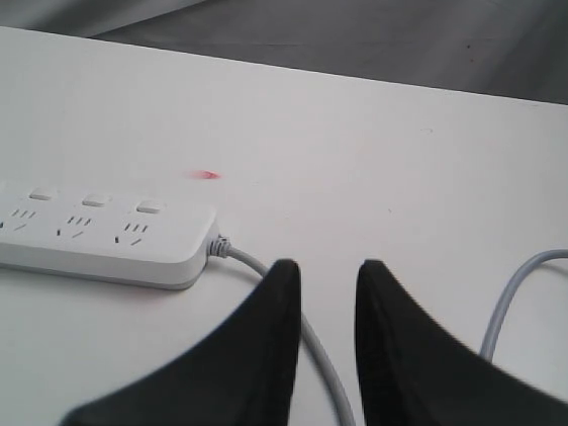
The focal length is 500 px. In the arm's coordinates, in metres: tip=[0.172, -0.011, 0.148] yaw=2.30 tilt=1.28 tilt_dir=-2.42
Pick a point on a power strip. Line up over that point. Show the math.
Power strip: at (119, 238)
Spot straight below the gripper: below the picture
Gap right in the picture ≈ -0.136 m
Gap up in the picture ≈ 0.181 m
Picture right, in the arm's axes = (cos(yaw), sin(yaw)) = (cos(2.30), sin(2.30)) = (-0.666, 0.746)
Picture up, in the arm's axes = (-sin(yaw), cos(yaw)) = (-0.746, -0.666)
Move = gap right · picture right + gap up · picture up = -0.136 · (-0.666, 0.746) + 0.181 · (-0.746, -0.666) = (-0.044, -0.222) m
Goal = tip + move = (0.172, -0.011) + (-0.044, -0.222) = (0.128, -0.233) m
Length of the move = √((-0.044)² + (-0.222)²) = 0.226 m
Lined up before the move (within 0.02 m)? 0.226 ≥ 0.02, so no
